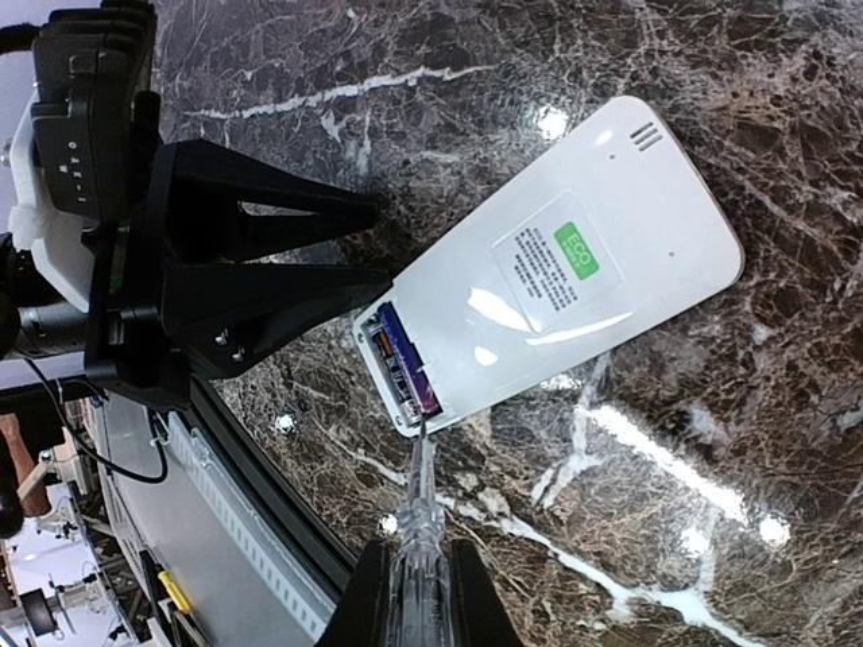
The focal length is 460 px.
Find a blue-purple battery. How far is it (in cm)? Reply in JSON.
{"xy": [409, 357], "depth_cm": 16.4}
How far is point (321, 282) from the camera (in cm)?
14.8
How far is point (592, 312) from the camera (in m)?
0.117
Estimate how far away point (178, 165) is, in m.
0.142
